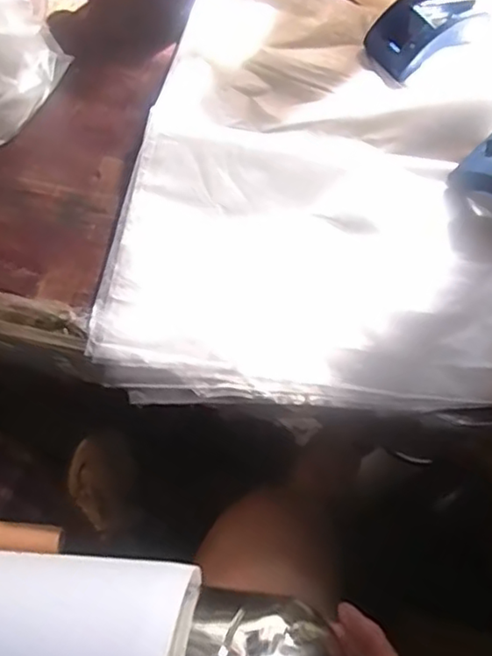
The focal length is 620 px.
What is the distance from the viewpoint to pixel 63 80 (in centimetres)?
52.6

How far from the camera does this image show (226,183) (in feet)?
1.498

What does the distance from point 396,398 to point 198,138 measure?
0.778 feet

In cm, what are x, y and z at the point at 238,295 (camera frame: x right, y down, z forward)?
(-0.5, -2.3, 43.4)

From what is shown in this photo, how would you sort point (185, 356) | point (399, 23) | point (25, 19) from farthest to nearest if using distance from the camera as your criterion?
point (399, 23), point (25, 19), point (185, 356)

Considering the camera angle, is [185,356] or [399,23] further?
[399,23]

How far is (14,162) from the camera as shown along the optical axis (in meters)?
0.485

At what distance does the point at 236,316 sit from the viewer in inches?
16.82

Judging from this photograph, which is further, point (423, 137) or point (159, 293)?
point (423, 137)

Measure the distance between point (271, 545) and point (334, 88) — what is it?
1.215ft

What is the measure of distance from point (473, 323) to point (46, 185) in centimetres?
33.3

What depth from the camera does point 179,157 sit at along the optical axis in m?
0.462

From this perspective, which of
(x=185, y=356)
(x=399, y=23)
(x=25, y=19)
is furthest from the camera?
(x=399, y=23)

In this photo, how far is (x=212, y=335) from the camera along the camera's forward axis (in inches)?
16.47

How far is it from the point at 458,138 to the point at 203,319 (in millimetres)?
259

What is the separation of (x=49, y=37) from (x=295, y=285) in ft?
1.067

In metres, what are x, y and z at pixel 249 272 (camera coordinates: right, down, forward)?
(0.003, -0.040, 0.442)

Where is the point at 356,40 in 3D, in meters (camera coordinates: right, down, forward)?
(0.104, -0.269, 0.552)

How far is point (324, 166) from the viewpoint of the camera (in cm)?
47.7

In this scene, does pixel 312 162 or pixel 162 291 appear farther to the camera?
pixel 312 162

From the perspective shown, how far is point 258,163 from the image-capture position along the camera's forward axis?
468 mm

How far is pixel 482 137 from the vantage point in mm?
490

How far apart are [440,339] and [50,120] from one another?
357 millimetres
